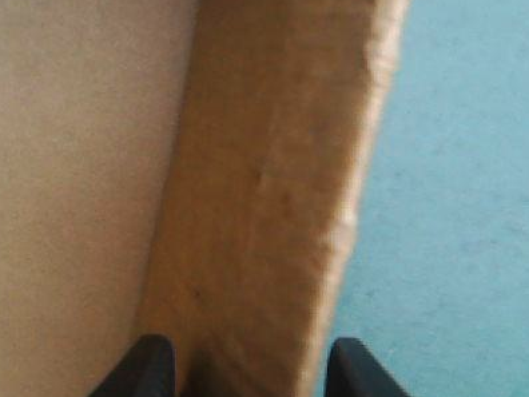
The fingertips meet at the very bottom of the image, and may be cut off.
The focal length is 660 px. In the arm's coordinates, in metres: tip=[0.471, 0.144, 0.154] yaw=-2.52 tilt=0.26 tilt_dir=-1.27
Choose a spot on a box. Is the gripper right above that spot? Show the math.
Box: at (94, 131)
Where the gripper would land: (250, 384)
Offset right in the image ≈ -0.037 m
Offset up in the image ≈ 0.046 m
Image right, in the arm's axes = (cos(yaw), sin(yaw)) = (cos(-2.52), sin(-2.52)) = (-0.813, -0.582)
Image up, in the arm's axes = (-sin(yaw), cos(yaw)) = (0.582, -0.813)
Move = offset right × image right + offset up × image up = -0.037 × (-0.813, -0.582) + 0.046 × (0.582, -0.813) = (0.057, -0.016) m
Target = tip + move = (0.471, 0.144) + (0.057, -0.016) = (0.528, 0.128) m
Length of the move = √(0.057² + (-0.016)²) = 0.059 m
Lined up (within 0.02 m)? 0.059 ≥ 0.02, so no
